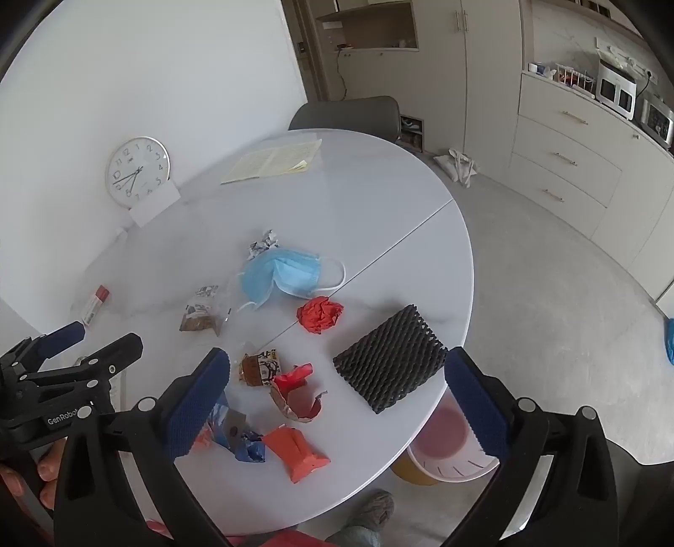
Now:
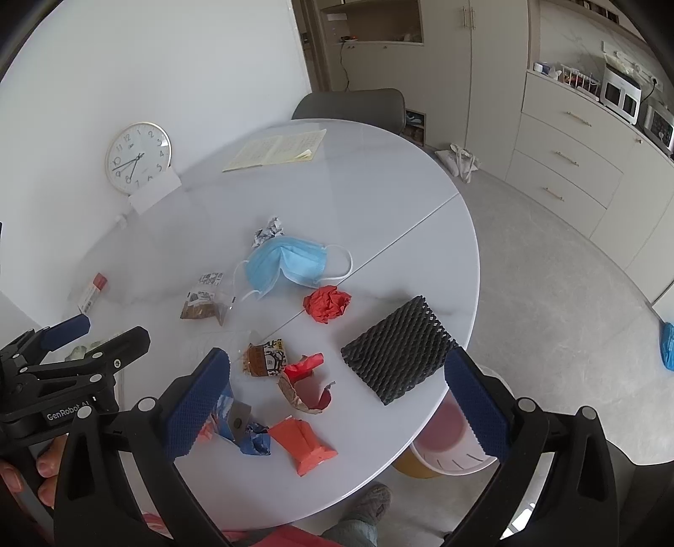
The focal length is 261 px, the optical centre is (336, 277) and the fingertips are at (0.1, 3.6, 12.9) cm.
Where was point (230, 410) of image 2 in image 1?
[225, 418]
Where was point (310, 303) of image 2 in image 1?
[303, 314]
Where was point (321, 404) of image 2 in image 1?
[312, 413]
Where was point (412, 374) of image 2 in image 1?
[403, 383]
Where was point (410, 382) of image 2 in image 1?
[401, 391]
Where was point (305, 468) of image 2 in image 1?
[298, 475]
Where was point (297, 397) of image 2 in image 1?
[287, 406]
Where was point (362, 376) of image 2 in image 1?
[354, 385]
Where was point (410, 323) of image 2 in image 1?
[402, 332]
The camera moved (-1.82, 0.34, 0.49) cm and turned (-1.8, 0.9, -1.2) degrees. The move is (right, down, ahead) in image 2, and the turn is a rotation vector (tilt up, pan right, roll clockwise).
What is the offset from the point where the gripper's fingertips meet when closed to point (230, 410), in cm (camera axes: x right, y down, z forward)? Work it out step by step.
Match in image 1: (225, 418)
Lens distortion: too large to triangulate
Depth by eye ≈ 28.3 cm
Right of the camera ≈ -13.6 cm
Down from the camera ≈ 17.1 cm
Offset = (right, down, depth) − fingertips = (-13.6, 17.1, 28.3) − (0.1, 3.6, 12.9) = (-13.7, 13.5, 15.4) cm
Between the fingers? no
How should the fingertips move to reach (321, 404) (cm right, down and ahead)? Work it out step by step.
Match in image 1: (312, 413)
Lens distortion: too large to triangulate
Depth by eye ≈ 27.1 cm
Right of the camera ≈ -1.7 cm
Down from the camera ≈ 14.5 cm
Offset = (right, down, depth) − fingertips = (-1.7, 14.5, 27.1) − (0.1, 3.6, 12.9) = (-1.8, 10.9, 14.2) cm
Between the fingers? no
